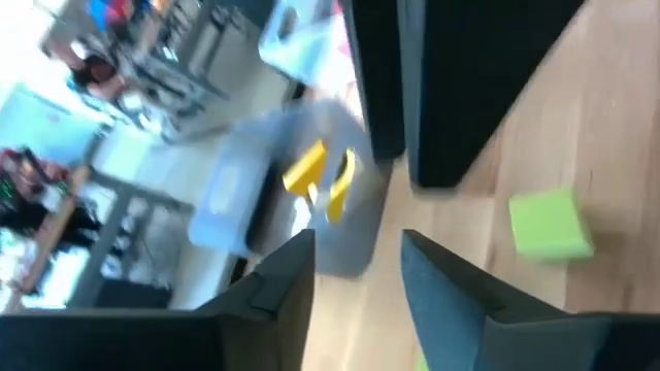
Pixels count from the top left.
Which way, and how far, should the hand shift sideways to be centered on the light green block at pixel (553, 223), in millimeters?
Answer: right: 103mm
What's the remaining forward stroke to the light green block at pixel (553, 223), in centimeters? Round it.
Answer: about 6cm
